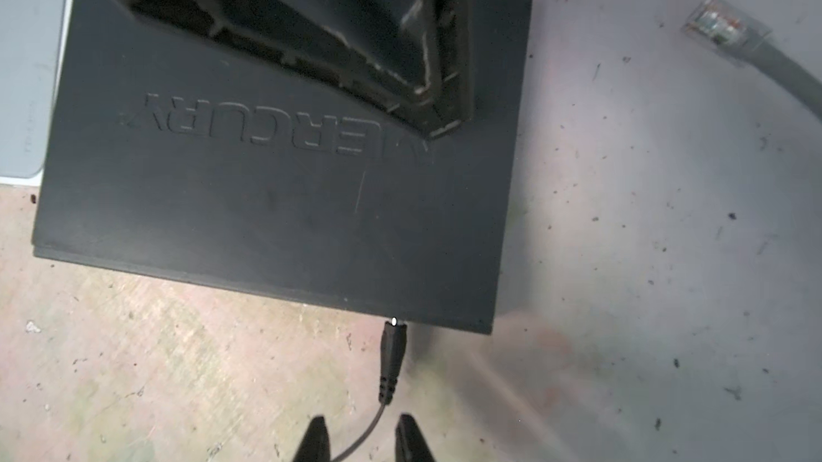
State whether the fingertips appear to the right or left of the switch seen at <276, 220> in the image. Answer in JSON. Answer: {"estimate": "right"}
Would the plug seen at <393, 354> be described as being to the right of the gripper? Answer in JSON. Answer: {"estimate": true}
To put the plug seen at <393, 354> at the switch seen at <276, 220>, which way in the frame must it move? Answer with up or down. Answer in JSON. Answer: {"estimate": "up"}
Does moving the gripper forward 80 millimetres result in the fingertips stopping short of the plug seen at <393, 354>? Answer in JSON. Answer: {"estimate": false}
